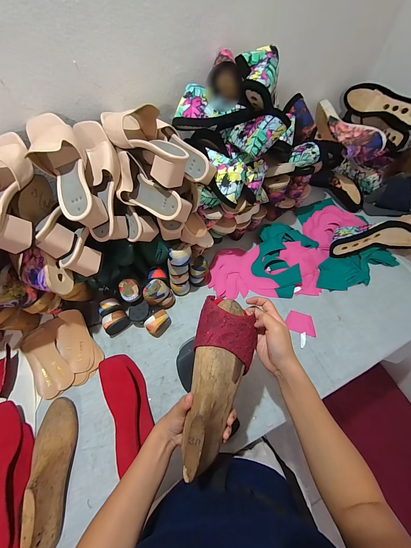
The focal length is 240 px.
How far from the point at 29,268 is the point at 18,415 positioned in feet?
1.03

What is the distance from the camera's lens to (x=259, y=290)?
2.140ft

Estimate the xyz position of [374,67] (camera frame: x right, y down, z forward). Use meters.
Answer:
(0.544, -0.665, 0.763)

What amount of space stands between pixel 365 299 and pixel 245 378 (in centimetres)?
39.1

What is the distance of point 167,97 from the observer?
540 millimetres

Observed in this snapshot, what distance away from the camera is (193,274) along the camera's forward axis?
0.62 meters

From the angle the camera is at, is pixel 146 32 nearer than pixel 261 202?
Yes

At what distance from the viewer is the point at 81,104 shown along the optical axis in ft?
1.58

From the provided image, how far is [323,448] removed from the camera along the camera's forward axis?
32.3 centimetres

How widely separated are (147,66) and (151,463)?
71.6cm

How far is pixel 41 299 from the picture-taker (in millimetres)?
535

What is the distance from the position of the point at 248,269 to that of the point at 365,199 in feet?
1.61

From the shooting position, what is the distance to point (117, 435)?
19.01 inches

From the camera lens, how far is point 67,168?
44.6cm

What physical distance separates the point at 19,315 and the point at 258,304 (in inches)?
21.41

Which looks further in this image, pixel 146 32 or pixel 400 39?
pixel 400 39

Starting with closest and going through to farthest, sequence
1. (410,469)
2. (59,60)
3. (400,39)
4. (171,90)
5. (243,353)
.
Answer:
1. (243,353)
2. (59,60)
3. (171,90)
4. (400,39)
5. (410,469)

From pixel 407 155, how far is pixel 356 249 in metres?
0.39

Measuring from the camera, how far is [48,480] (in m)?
0.42

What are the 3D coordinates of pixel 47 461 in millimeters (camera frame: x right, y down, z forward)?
(-290, 343, 433)

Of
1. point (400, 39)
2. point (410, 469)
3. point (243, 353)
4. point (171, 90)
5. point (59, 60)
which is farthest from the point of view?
point (410, 469)

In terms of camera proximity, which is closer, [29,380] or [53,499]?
[53,499]

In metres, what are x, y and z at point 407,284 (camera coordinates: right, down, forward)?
(0.555, 0.030, 0.651)
